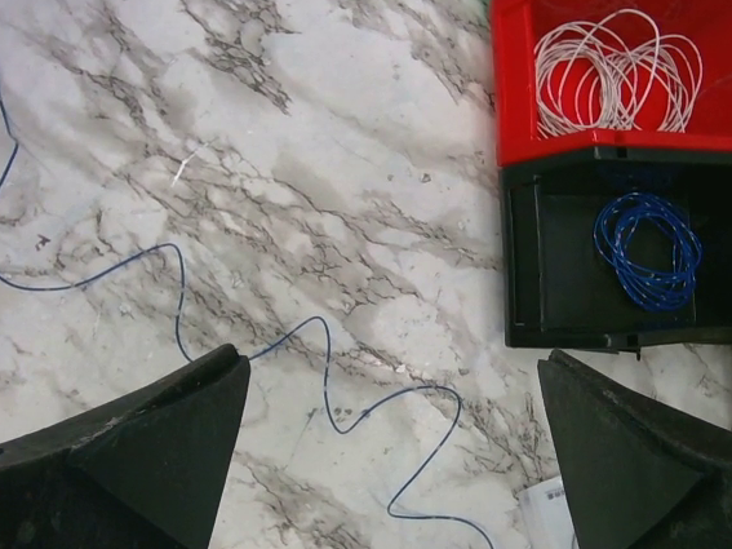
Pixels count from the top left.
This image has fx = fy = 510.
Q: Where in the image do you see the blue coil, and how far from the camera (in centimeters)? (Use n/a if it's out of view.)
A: (646, 248), 38.4 cm
